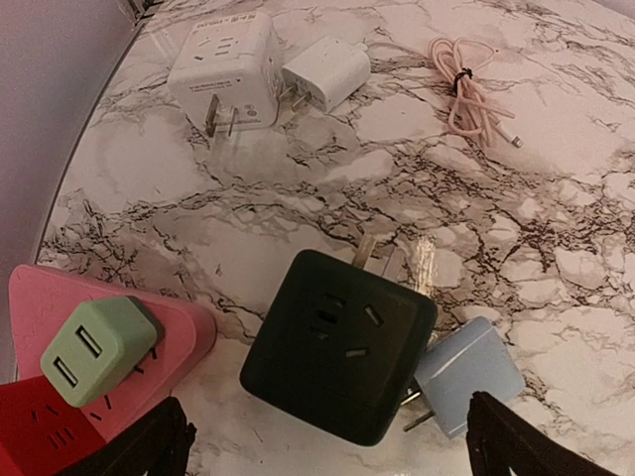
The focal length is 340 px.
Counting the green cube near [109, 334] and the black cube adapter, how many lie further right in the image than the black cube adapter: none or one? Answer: none
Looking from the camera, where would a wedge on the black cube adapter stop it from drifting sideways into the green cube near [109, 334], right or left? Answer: left
